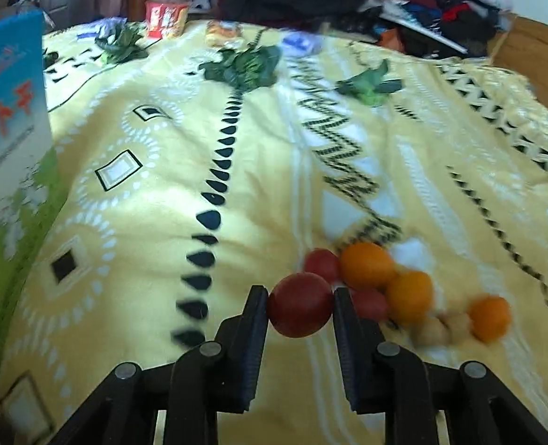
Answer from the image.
Query: Would you say the red tomato at pixel <301, 312> or the yellow bedspread at pixel <258, 173> is farther from the camera? Answer in a sentence.
Result: My answer is the yellow bedspread.
Query: In this picture, how far from the camera is point <144, 160>? Answer in a sentence.
Result: That's 21.9 centimetres.
Query: Please report the distance between the lens and the red cup at pixel <166, 18>. Tell me briefly.
Result: Around 56.7 centimetres.
